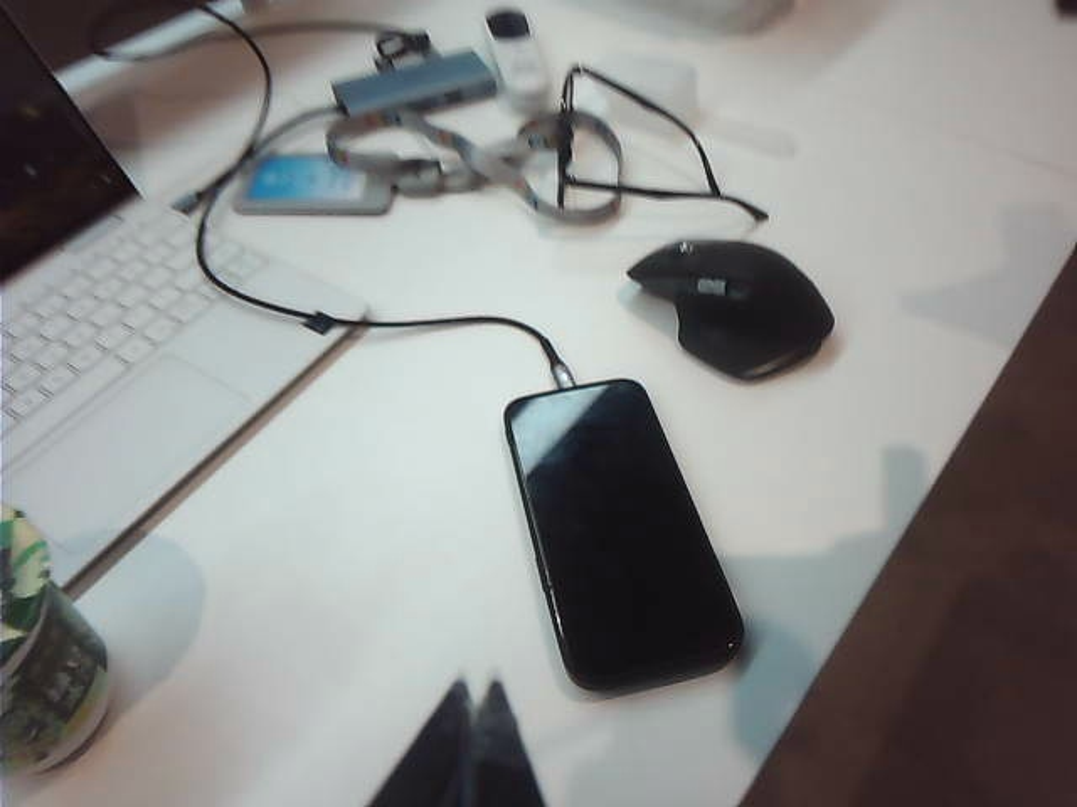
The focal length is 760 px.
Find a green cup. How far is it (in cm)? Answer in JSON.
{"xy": [54, 673], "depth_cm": 28.3}
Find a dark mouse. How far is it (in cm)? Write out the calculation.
Position in the image: (753, 318)
Opposite edges: (692, 240), (787, 367)
Apparent size = sqrt((787 - 692)^2 + (367 - 240)^2) = 159 px
Real size ≈ 9.6 cm
Distance = focal length * real size / apparent size = 760 * 9.6 / 159 = 45.9 cm
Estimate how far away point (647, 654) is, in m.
0.33
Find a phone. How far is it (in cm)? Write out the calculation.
Position in the image: (645, 614)
Opposite edges: (536, 555), (697, 513)
Apparent size = sqrt((697 - 536)^2 + (555 - 513)^2) = 166 px
Real size ≈ 8.2 cm
Distance = focal length * real size / apparent size = 760 * 8.2 / 166 = 37.5 cm
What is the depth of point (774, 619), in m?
0.35
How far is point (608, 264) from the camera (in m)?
0.50
